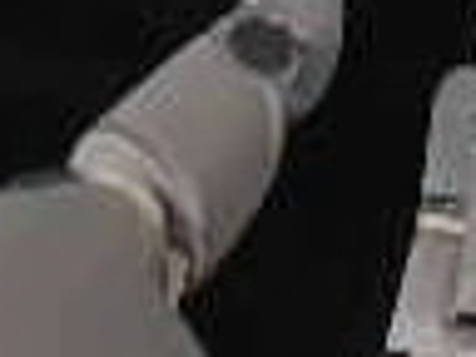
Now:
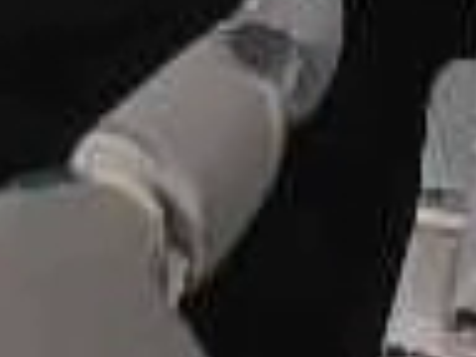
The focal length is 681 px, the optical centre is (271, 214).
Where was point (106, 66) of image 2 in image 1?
[111, 17]
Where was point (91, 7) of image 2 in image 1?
out of view
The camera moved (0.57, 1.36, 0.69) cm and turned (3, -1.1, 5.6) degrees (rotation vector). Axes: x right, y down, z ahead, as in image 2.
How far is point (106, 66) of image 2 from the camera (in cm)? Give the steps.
Same point in image 1: (111, 17)
Lens distortion: too large to triangulate
Estimated depth ≈ 81.8 cm
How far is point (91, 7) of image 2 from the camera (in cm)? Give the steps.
Same point in image 1: out of view, so can't triangulate
Estimated depth ≈ 86.5 cm
